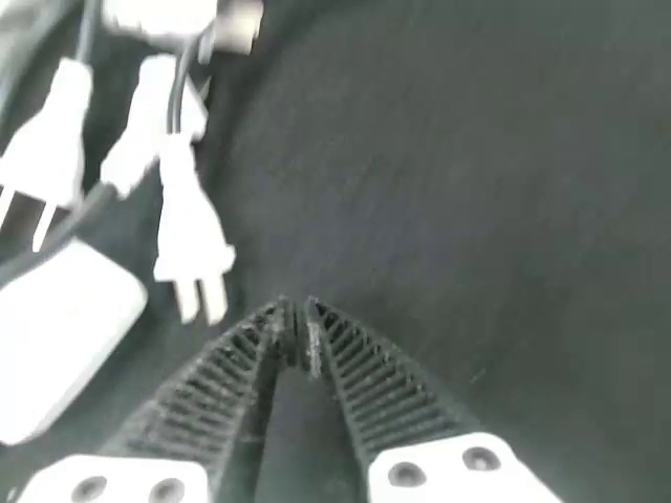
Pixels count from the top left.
**Question:** Which one is closer up, the point at [455, 162] or the white plug at [192, 241]?
**Answer:** The white plug at [192, 241] is the nearer one.

**Question:** Measure the straight-line distance from the white plug at [192, 241] to the point at [69, 270]. Answer in metres.
**Answer:** Close to 0.03m.

**Question:** distance the point at [575, 468] and the point at [23, 131]
Answer in metres.
**Answer:** Looks like 0.21m.

**Question:** In terms of distance to the camera, which is greater: the point at [23, 131] or the point at [597, 189]?
**Answer:** The point at [597, 189], I'd say.

